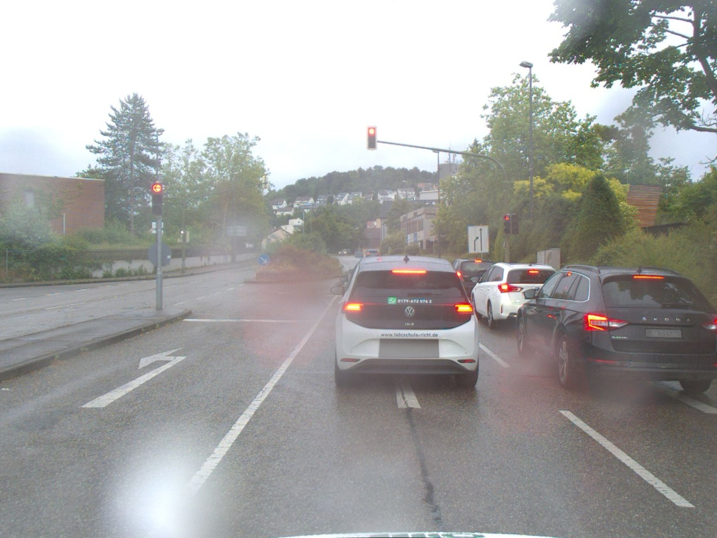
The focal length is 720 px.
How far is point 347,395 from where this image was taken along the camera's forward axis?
8314mm

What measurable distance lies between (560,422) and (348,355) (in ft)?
8.29

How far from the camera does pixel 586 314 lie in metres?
8.20

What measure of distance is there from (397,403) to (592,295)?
252 centimetres

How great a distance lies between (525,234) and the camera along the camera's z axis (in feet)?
113

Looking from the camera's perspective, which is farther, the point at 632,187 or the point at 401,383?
the point at 632,187

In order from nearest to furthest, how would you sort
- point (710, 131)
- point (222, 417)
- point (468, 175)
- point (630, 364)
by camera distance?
point (222, 417)
point (630, 364)
point (710, 131)
point (468, 175)

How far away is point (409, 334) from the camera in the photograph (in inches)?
325

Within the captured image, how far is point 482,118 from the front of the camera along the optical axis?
192 feet

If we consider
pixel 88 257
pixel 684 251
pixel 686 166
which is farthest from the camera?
pixel 686 166

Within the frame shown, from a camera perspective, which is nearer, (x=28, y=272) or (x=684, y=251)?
(x=684, y=251)

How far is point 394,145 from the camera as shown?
105 ft

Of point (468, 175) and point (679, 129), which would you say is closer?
point (679, 129)

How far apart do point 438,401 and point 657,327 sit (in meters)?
2.56

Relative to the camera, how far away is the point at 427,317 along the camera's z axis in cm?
830

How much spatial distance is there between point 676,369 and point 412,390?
2910 millimetres

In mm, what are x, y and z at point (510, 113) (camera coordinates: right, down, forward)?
(12194, -11952, 57701)

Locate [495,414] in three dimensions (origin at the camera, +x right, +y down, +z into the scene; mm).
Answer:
(1538, 1551, 8079)

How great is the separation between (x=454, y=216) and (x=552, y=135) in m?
10.0

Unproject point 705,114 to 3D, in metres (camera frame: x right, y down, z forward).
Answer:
(8.65, -3.66, 17.69)

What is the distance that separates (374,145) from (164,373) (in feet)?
75.8

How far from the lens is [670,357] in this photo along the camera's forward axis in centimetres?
774

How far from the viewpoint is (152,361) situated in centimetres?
1084
